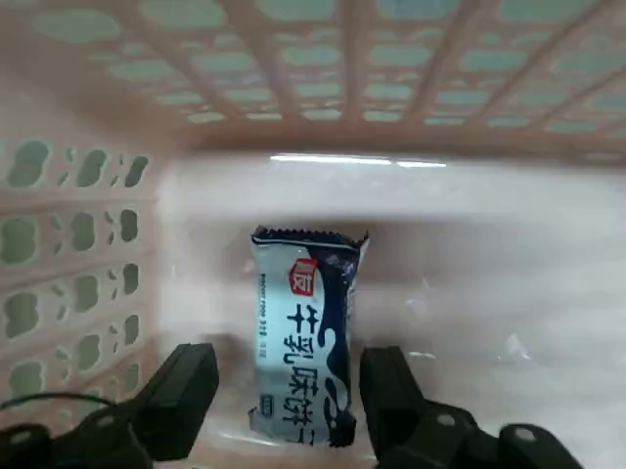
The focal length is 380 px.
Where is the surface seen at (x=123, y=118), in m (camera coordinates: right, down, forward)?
(-0.063, -0.039, 0.123)

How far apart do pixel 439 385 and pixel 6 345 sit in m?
0.162

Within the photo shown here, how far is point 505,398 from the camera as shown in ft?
0.557

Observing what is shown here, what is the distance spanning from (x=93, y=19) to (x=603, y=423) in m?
0.232

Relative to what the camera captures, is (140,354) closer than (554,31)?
No

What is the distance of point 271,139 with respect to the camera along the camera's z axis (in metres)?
0.160

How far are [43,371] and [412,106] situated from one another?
0.146 m

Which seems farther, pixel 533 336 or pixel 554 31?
pixel 533 336

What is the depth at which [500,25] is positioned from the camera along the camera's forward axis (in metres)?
0.072

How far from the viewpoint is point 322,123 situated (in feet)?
0.479

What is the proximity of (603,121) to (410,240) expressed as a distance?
79 mm

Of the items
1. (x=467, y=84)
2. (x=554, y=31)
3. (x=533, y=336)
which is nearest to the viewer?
(x=554, y=31)

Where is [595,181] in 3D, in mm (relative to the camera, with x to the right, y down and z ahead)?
(116, -24, 155)

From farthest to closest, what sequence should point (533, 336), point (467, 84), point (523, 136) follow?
point (533, 336) → point (523, 136) → point (467, 84)

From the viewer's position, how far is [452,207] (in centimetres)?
16.1

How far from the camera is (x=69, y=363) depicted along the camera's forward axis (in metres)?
0.130

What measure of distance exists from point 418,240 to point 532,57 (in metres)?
0.090

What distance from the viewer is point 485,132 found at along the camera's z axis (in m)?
0.144

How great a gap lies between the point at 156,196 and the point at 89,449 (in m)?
0.106

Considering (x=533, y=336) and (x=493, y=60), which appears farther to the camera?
(x=533, y=336)

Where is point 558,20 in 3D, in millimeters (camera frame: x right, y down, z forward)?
(45, -40, 69)

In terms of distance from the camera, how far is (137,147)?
0.142m

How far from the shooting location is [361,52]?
0.285ft
